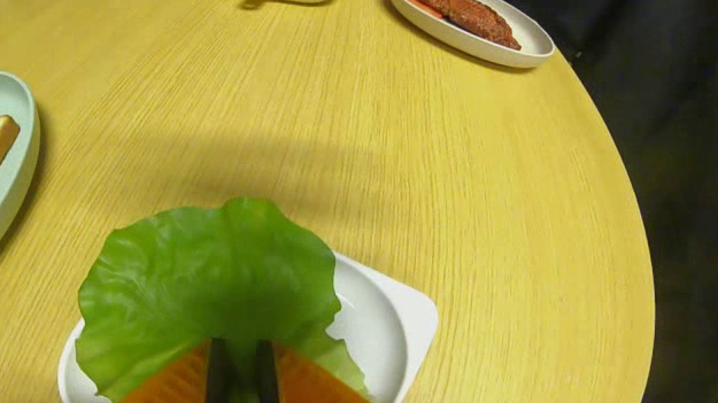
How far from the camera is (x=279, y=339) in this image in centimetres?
14.1

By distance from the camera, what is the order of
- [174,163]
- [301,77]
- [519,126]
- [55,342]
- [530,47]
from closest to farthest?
[55,342] → [174,163] → [301,77] → [519,126] → [530,47]

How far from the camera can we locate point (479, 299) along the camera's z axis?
197 mm

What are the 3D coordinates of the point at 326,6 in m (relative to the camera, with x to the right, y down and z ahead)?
(-0.020, -0.236, 0.352)

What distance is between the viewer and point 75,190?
0.558 ft

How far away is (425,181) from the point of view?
0.235 meters

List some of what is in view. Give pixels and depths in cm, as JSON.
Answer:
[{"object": "wooden counter", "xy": [307, 114], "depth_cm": 24.5}, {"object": "white tray", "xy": [387, 332], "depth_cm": 16.6}]

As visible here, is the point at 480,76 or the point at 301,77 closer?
the point at 301,77

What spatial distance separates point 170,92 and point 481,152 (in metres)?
0.228

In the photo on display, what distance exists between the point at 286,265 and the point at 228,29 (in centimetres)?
26.5

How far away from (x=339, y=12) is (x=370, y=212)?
267 mm

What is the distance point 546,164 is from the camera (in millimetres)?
279

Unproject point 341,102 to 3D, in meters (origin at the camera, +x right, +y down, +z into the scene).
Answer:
(-0.010, -0.080, 0.260)

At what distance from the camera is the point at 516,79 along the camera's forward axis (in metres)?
0.344

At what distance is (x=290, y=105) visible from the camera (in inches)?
9.73

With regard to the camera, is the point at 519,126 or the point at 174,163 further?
the point at 519,126

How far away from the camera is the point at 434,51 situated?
336 mm

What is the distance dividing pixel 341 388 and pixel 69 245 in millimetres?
157
